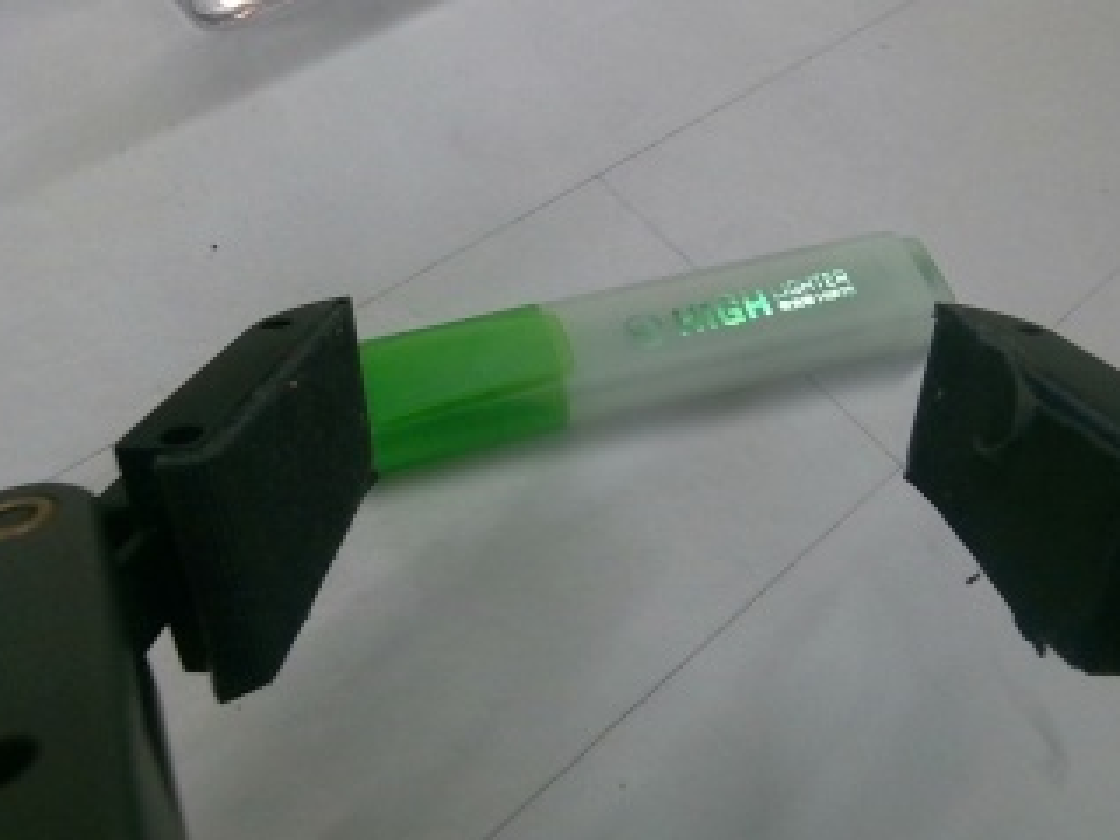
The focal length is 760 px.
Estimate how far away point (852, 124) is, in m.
0.189
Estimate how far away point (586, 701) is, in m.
0.120
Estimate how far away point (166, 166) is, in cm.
16.6
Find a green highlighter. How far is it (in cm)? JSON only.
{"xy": [481, 383], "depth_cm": 13.2}
